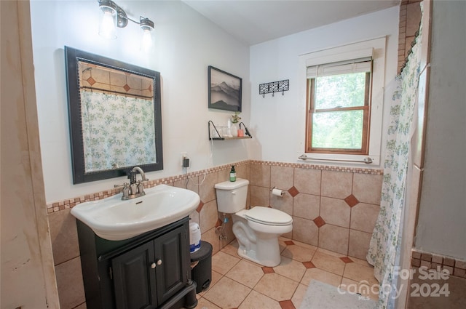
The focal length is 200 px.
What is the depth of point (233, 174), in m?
2.244
